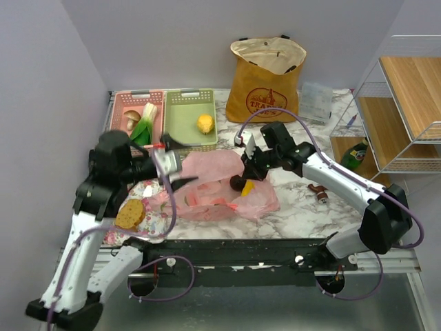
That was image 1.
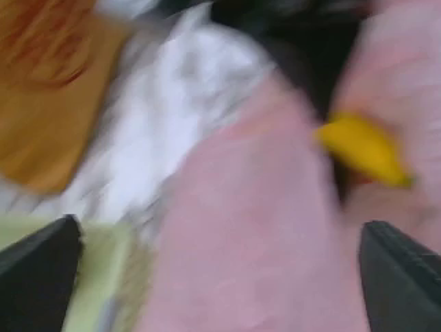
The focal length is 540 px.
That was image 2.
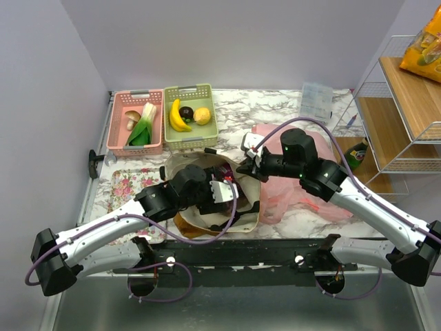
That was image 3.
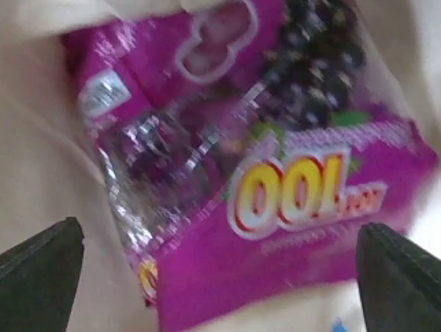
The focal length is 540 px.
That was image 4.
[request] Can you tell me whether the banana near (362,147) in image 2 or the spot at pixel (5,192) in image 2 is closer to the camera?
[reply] The closer one is the banana near (362,147) in image 2.
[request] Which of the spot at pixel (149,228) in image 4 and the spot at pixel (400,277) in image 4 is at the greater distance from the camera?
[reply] The spot at pixel (149,228) in image 4 is the farther one.
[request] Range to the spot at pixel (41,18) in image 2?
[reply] Looks like 0.545 metres.
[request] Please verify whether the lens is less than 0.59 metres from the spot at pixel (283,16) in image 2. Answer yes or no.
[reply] yes
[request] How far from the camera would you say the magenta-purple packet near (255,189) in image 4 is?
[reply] 0.216 metres.
